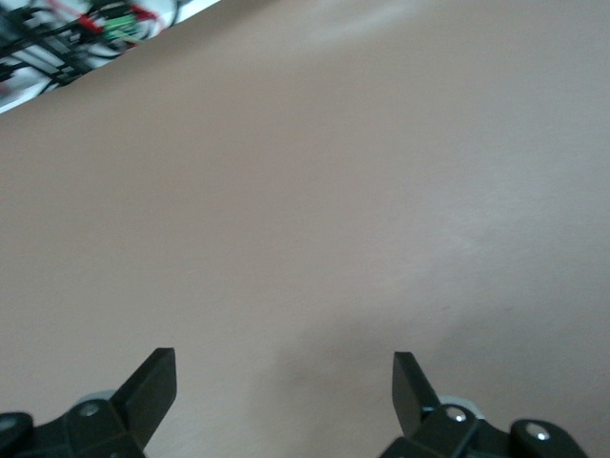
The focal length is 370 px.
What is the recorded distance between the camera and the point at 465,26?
1.200 ft

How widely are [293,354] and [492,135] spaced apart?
0.804 feet

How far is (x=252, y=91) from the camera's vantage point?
1.133ft

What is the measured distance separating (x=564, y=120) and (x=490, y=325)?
0.651 feet

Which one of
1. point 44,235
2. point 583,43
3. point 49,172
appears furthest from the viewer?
point 583,43

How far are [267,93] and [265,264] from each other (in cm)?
16.7

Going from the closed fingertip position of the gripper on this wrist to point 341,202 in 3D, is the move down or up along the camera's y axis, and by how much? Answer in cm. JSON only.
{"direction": "up", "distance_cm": 8.7}

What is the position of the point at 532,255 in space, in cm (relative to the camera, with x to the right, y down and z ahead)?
(16.7, 1.7, 27.3)

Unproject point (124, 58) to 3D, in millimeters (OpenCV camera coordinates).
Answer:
(-185, -176, 369)

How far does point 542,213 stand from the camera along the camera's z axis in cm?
28.6

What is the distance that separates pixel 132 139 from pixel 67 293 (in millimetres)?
142

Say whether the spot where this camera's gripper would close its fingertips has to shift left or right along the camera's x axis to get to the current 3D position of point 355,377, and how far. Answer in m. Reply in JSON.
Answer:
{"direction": "right", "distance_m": 0.042}

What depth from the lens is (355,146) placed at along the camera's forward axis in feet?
1.04

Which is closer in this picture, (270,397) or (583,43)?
(270,397)

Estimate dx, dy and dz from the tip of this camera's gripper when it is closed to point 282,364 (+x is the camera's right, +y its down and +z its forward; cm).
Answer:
(-0.7, 2.8, 8.8)

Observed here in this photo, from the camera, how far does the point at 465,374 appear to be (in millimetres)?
244

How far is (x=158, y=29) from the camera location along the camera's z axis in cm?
38.0

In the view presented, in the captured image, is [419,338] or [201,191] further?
[201,191]

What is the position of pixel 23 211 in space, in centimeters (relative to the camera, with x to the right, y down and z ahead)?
(-23.9, -1.8, 30.7)

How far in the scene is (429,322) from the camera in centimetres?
25.9

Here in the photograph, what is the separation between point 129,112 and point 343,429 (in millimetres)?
323

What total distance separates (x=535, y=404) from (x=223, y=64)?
379 mm

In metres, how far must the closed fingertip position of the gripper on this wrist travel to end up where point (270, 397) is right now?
0.09

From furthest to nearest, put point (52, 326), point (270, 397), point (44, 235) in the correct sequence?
point (44, 235) > point (52, 326) > point (270, 397)

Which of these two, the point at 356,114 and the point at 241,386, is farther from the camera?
the point at 356,114

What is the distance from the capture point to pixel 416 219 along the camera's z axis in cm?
28.9

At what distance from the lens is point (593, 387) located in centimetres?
23.8
